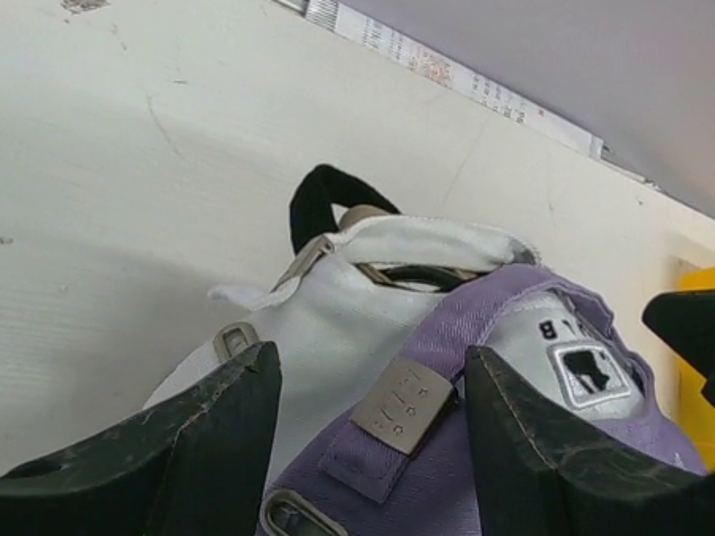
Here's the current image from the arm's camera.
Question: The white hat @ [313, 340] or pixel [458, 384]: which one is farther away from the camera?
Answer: The white hat @ [313, 340] sits farther back.

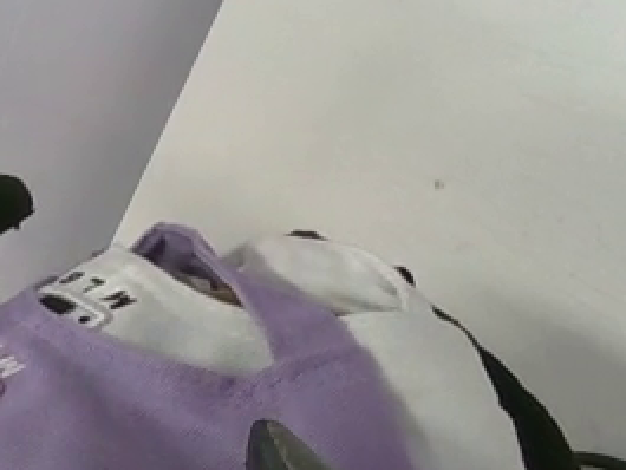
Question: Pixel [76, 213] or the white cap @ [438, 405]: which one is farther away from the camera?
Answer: Pixel [76, 213] sits farther back.

